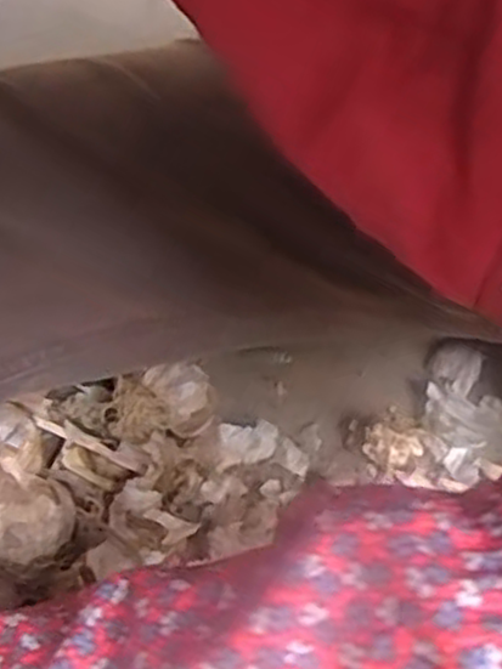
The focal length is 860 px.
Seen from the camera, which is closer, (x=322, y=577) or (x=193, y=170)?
(x=322, y=577)

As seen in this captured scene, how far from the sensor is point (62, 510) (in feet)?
1.430

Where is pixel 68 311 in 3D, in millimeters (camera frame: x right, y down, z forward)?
(-88, -11, 412)

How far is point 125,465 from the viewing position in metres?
0.476

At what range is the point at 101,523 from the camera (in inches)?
17.70

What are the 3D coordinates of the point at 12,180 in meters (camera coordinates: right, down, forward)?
(-0.105, -0.068, 0.381)

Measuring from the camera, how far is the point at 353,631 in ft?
0.808

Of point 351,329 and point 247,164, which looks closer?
point 247,164

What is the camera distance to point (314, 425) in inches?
19.92

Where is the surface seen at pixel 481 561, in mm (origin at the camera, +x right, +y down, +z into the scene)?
(66, 65, 246)

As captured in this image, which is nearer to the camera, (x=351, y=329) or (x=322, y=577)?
(x=322, y=577)

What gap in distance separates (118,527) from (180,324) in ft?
0.363

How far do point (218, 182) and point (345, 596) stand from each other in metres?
0.244

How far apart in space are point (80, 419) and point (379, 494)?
0.803ft

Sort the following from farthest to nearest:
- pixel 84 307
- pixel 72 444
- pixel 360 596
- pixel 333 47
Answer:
pixel 72 444
pixel 84 307
pixel 360 596
pixel 333 47

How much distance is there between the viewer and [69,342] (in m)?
0.417

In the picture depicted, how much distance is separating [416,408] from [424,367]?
0.090 ft

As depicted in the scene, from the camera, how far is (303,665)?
9.66 inches

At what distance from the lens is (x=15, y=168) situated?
0.381 metres

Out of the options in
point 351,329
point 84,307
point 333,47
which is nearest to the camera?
point 333,47

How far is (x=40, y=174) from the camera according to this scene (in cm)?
38.9

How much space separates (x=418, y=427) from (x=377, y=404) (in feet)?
0.101

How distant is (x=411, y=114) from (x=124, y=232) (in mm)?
247
